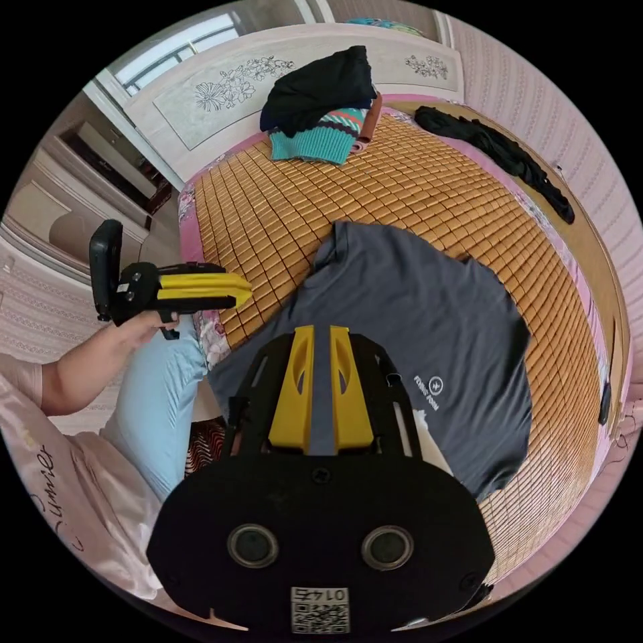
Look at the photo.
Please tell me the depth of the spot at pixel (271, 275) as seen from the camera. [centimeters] 32.7 centimeters
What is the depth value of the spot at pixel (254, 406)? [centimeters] 6.9 centimeters
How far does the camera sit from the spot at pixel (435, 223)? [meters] 0.286 meters
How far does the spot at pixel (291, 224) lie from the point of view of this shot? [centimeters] 34.2 centimeters
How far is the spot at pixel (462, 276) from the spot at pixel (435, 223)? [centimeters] 11.7 centimeters
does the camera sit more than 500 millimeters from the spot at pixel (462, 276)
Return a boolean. false
